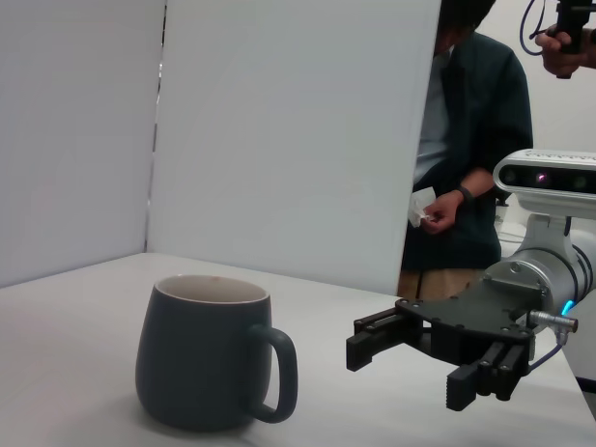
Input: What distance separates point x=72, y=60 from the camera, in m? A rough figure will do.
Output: Approximately 0.68 metres.
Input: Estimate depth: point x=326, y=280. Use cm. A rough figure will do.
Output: 84 centimetres, roughly.
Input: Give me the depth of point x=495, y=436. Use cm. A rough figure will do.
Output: Estimated at 43 centimetres.
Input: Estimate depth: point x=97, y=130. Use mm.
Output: Estimated at 747 millimetres.
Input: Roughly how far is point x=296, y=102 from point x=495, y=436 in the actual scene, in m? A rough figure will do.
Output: approx 0.52 metres
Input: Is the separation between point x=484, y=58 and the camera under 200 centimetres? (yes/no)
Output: Yes
